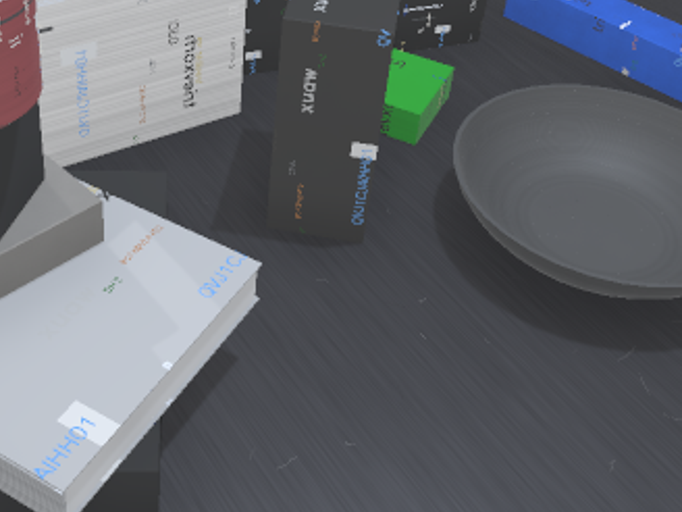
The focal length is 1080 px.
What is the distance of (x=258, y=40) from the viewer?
30.83 inches

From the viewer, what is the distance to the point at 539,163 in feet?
2.433

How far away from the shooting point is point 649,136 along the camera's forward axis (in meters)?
0.747

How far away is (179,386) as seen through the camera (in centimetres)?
52.6

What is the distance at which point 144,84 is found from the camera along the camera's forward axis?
695mm

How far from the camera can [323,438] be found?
0.568 m

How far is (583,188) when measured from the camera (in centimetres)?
73.5

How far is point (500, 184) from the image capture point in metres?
0.718
